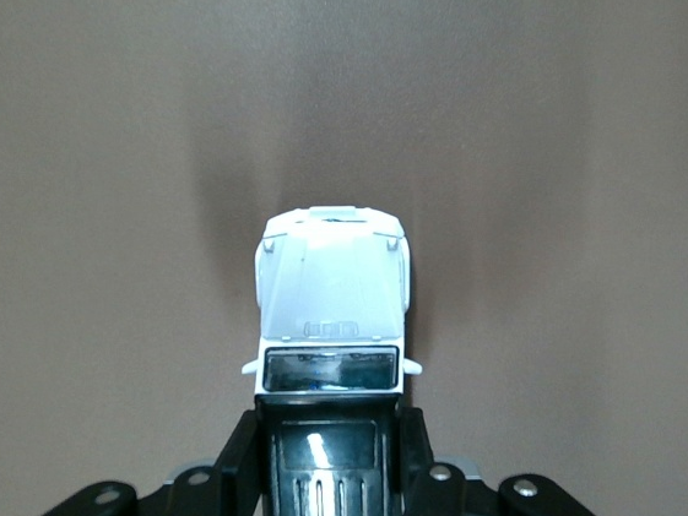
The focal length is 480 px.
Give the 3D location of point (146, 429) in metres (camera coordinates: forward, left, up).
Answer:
(0.195, 0.080, -0.069)

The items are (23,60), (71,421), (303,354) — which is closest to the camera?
(303,354)

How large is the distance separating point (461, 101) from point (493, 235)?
0.050 m

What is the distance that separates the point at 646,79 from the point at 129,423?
0.234 metres

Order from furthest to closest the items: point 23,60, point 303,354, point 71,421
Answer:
point 71,421
point 23,60
point 303,354

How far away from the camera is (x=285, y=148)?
172 millimetres

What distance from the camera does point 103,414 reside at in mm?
195

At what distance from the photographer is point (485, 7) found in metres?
0.159

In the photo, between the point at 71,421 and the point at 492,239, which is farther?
the point at 71,421

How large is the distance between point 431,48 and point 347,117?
0.122ft

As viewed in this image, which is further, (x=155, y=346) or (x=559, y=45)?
(x=155, y=346)

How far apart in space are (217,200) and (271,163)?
0.080 ft

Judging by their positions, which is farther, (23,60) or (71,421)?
(71,421)

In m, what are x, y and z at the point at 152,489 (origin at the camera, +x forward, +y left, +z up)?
(0.200, 0.079, -0.096)

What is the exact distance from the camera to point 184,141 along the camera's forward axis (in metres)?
0.173

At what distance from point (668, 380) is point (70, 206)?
23.8cm

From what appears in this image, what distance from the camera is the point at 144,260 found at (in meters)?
0.182

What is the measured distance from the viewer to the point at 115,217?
7.08 inches

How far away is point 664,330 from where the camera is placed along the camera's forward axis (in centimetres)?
17.5

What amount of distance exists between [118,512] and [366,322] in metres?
0.082

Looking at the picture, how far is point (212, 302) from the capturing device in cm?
18.4

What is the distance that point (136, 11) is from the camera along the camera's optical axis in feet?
0.546

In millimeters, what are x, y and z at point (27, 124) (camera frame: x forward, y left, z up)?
(176, 115, 49)
